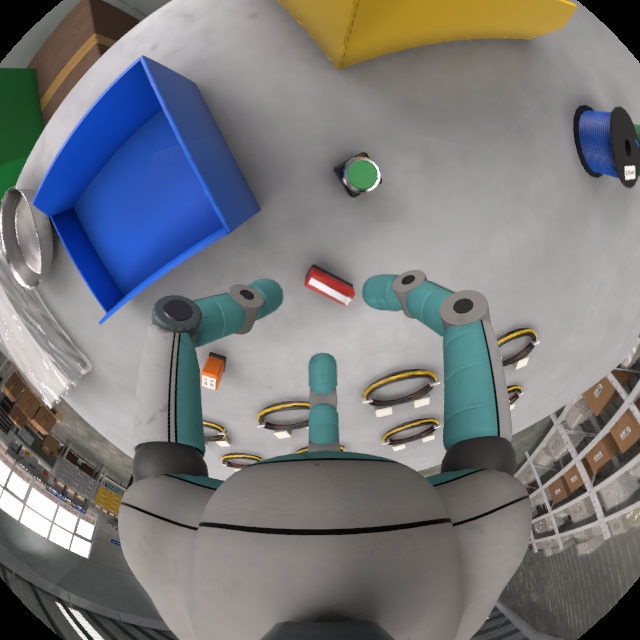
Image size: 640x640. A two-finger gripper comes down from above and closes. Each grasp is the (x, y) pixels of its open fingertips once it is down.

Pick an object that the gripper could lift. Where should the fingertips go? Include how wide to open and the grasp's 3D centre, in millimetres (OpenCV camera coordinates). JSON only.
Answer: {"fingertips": [[319, 298], [340, 265]], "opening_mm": 38, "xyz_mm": [9, -34, 224]}

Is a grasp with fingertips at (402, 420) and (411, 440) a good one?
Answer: Yes

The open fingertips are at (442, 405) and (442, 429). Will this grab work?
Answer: No

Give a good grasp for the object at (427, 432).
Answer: [[390, 448], [404, 433]]

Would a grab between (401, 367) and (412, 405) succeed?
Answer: Yes

